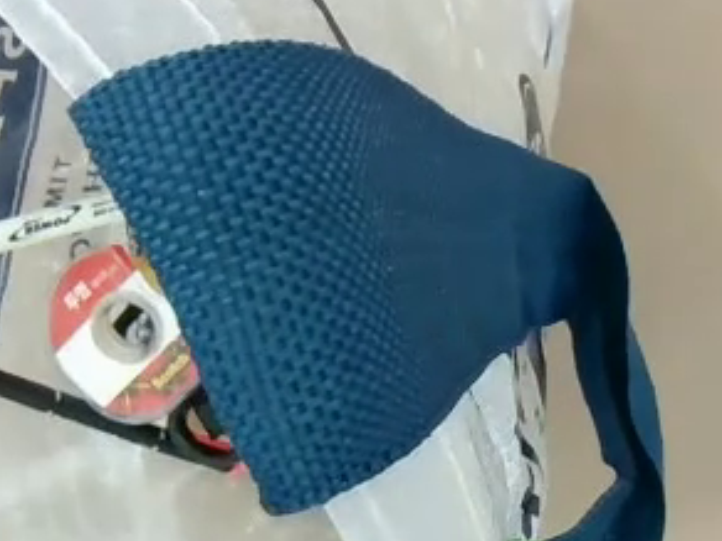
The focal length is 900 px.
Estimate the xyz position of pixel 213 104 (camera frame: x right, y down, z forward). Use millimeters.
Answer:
(-14, -16, 83)

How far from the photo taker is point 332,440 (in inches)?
3.40

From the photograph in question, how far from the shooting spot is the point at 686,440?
35.4cm

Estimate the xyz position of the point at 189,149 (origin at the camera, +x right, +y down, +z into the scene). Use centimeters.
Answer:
(-1.6, -1.1, 8.3)

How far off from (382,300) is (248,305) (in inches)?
0.57

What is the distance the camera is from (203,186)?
8.3cm

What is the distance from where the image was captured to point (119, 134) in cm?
8.2

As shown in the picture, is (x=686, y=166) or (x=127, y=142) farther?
(x=686, y=166)

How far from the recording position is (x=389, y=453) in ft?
0.296

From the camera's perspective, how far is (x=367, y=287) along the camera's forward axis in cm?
9.0

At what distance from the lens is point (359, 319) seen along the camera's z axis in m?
0.089

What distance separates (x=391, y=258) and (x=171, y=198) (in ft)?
0.080

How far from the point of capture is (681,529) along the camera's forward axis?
0.363 metres

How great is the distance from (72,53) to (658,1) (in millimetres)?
281

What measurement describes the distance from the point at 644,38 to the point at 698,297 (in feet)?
0.343
